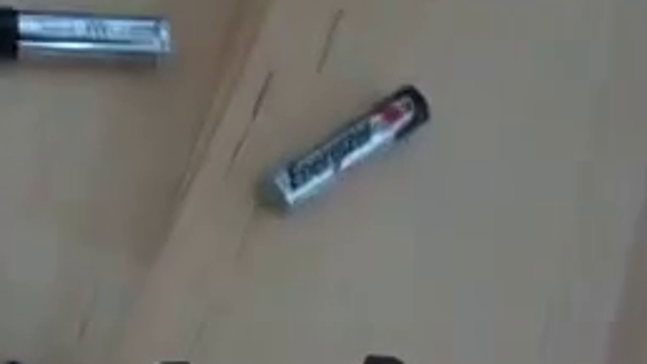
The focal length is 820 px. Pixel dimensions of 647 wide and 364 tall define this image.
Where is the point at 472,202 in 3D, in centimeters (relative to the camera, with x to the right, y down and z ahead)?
(3.4, 0.5, 20.0)

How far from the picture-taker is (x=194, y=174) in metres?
0.173

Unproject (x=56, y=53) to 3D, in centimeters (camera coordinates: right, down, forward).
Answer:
(-5.5, -2.6, 16.3)

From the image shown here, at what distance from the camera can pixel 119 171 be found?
16.6 cm

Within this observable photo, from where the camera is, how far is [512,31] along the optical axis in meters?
0.218

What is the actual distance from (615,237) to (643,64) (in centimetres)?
4.9

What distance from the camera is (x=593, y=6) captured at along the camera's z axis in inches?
9.11

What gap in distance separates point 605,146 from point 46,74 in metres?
0.139

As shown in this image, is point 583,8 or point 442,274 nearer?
point 442,274

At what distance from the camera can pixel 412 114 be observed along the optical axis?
0.191 m

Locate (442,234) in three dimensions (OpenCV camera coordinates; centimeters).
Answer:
(2.6, 1.2, 19.5)

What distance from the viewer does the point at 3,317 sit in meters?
0.148

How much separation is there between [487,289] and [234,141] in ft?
0.224

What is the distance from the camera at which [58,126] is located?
16.3 cm

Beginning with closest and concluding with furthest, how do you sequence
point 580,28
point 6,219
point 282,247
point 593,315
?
point 6,219
point 282,247
point 593,315
point 580,28

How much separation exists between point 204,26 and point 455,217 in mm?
72

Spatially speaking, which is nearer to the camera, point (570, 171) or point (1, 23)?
point (1, 23)

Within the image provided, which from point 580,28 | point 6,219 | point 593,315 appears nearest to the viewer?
point 6,219

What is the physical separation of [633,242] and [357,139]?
0.262 feet

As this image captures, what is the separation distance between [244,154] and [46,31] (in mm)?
49

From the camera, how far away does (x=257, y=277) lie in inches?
6.80

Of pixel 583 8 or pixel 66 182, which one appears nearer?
pixel 66 182

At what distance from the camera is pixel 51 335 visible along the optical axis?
0.151 meters
